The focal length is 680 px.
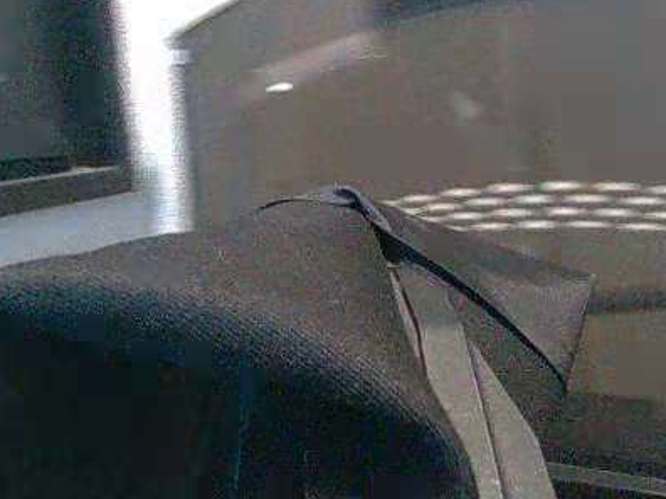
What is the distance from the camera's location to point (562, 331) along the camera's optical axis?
0.427 ft

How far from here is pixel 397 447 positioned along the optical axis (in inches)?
2.61

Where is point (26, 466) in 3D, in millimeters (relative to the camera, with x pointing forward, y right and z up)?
(71, -32, -22)

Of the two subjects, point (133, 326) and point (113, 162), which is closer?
point (133, 326)

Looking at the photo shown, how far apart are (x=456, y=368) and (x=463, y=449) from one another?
15 mm

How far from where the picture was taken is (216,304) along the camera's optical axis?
6.5 cm

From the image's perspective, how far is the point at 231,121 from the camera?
1.375 feet

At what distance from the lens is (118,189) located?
0.609 metres

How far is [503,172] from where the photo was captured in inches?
13.83

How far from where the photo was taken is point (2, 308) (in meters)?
0.064

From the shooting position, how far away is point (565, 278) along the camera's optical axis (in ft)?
0.482

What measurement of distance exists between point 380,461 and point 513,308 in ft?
0.215

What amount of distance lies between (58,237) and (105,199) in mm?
65

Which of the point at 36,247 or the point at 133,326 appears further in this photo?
the point at 36,247

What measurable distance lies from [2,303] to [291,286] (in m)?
0.029

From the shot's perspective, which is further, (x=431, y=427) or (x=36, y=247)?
(x=36, y=247)

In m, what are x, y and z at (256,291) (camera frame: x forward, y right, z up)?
(0.071, -0.008, -0.004)
